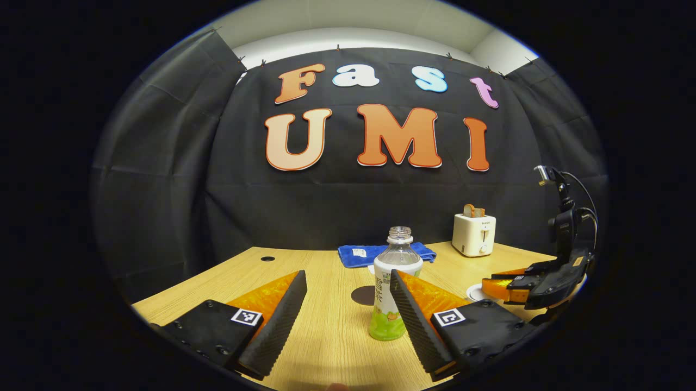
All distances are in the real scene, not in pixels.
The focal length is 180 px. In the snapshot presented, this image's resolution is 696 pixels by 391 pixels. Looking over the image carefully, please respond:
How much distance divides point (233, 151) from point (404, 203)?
78.5 centimetres

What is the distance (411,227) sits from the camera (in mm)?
667

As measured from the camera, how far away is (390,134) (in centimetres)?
62.1

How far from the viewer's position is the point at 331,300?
1.026ft

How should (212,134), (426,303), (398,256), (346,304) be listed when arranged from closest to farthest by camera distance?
(426,303) → (398,256) → (346,304) → (212,134)

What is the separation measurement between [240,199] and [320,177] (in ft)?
1.19

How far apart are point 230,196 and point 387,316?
0.74 m

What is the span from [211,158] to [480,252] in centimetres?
123.9

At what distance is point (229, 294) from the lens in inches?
10.55

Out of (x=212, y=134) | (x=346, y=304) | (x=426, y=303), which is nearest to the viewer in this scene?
(x=426, y=303)

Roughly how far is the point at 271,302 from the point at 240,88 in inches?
43.44

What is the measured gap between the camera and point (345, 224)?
0.66 metres

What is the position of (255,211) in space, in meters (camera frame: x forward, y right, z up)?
(0.637, -0.378, -0.059)

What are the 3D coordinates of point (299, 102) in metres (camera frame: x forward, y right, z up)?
(0.637, -0.214, 0.480)

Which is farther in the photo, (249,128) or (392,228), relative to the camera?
(249,128)

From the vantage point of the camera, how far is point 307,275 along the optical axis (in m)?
0.44

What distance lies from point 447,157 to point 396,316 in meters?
0.70

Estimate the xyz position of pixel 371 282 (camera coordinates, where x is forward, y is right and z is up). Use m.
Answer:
(0.403, 0.062, -0.247)

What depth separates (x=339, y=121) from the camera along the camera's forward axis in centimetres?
63.0

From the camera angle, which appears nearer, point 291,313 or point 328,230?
point 291,313

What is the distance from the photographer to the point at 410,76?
61.0 cm

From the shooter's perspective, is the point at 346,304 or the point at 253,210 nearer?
the point at 346,304

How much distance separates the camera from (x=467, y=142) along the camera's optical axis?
0.64 meters
